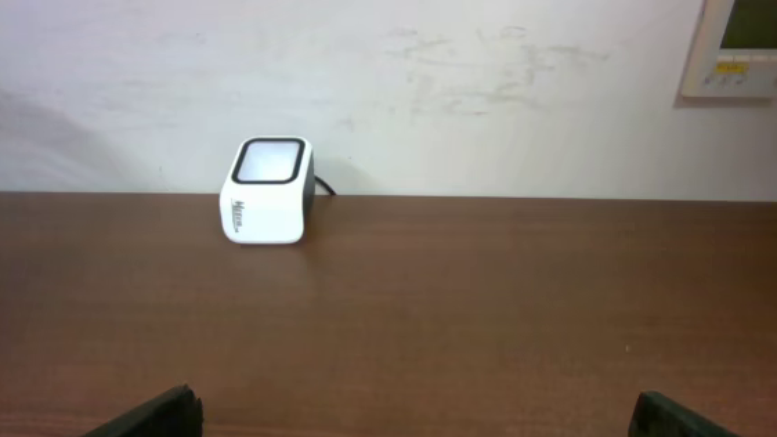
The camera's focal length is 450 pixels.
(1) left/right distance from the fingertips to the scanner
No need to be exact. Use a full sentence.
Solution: The side offset from the fingertips to the scanner works out to 16 centimetres left.
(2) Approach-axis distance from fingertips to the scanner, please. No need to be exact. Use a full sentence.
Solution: In the pointing direction, the distance still to close between the jaws and the scanner is 39 centimetres.
